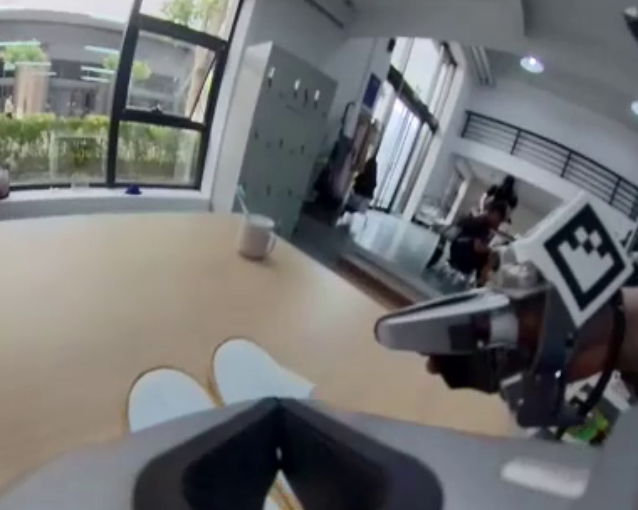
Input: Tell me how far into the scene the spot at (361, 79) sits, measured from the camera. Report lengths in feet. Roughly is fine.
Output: 10 ft.
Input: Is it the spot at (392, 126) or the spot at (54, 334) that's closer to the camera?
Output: The spot at (54, 334).
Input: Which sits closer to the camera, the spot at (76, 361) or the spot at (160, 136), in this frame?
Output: The spot at (76, 361).
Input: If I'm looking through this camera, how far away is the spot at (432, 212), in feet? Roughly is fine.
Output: 21 ft.
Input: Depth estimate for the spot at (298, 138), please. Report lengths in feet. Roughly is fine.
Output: 8 ft.
